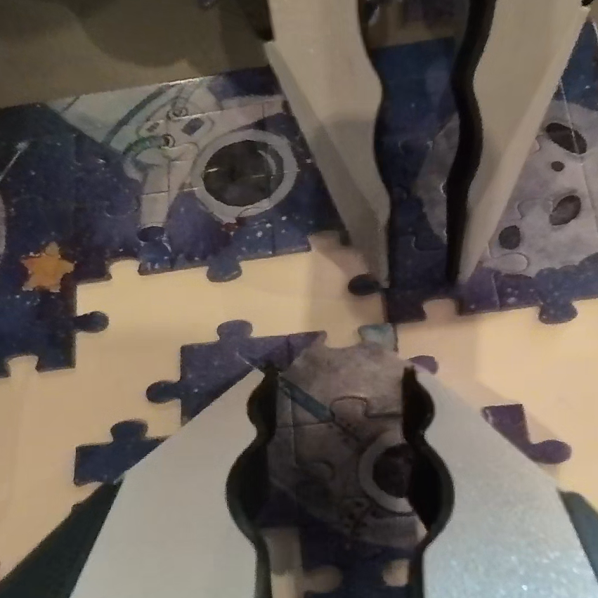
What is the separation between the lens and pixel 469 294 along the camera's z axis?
16.2 centimetres

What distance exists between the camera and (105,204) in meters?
0.20

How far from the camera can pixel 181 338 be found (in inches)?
6.73

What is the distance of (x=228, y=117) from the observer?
0.20 m

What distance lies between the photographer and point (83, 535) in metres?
0.08

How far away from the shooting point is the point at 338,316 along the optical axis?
166 millimetres

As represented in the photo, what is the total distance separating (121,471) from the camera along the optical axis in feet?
0.50
